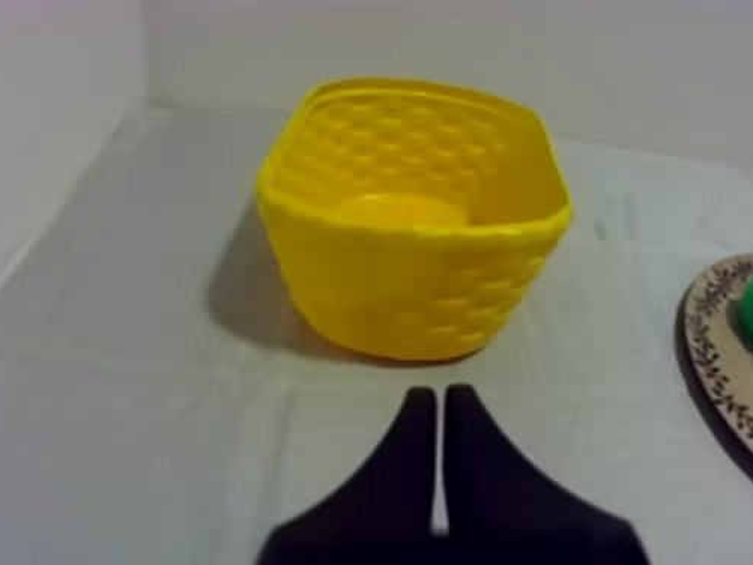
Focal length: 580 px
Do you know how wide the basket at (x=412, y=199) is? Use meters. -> approximately 0.17 meters
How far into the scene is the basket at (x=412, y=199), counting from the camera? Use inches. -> approximately 21 inches
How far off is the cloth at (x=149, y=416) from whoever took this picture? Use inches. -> approximately 13 inches
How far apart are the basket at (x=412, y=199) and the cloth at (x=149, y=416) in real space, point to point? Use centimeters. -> approximately 31 centimeters
